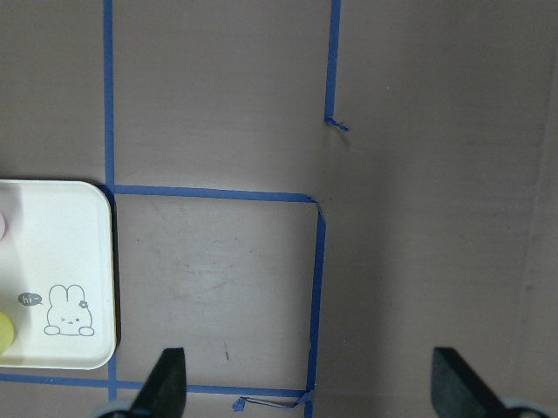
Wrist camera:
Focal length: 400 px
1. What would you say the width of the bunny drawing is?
About 4.8 centimeters
